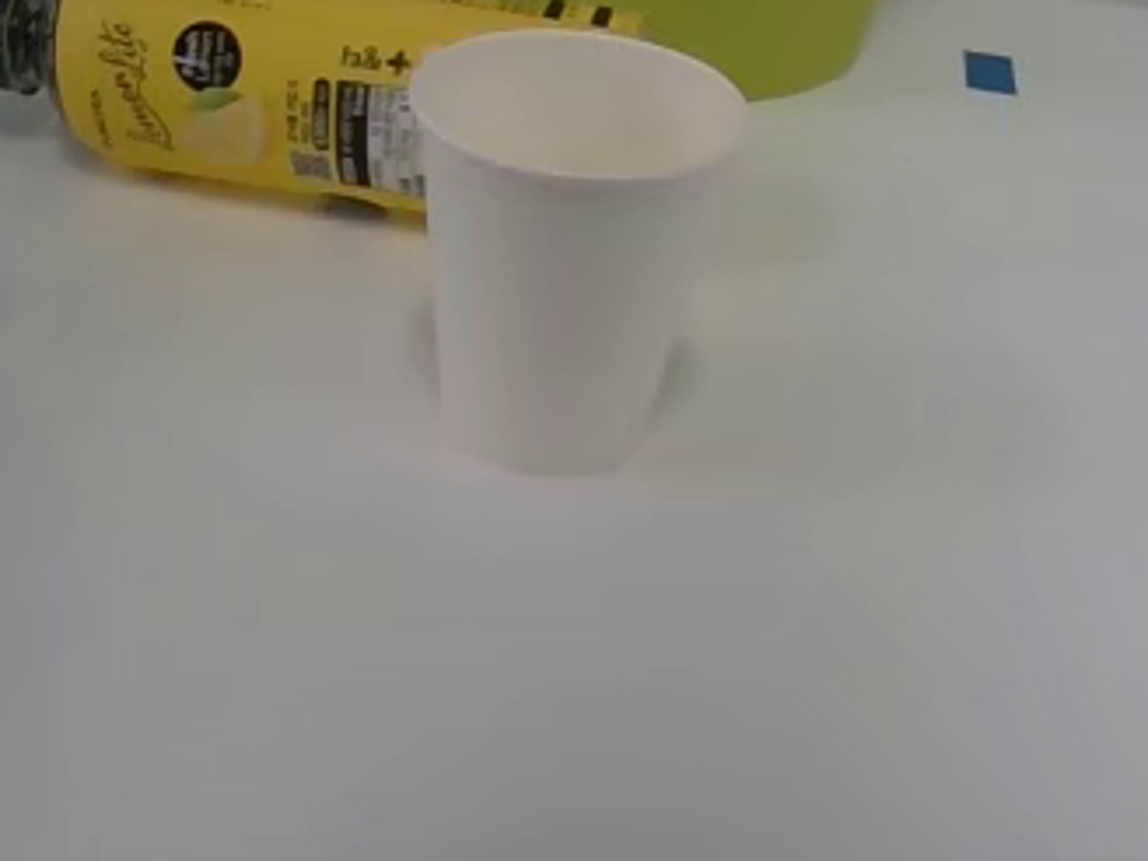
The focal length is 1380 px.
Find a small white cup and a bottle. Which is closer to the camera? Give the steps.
Small white cup: pixel (565, 211), depth ≈ 26.8 cm
Bottle: pixel (138, 54), depth ≈ 37.8 cm
Depths: 26.8 < 37.8
Closer: small white cup
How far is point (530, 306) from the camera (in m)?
0.287
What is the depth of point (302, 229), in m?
0.402
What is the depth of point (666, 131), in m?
0.309
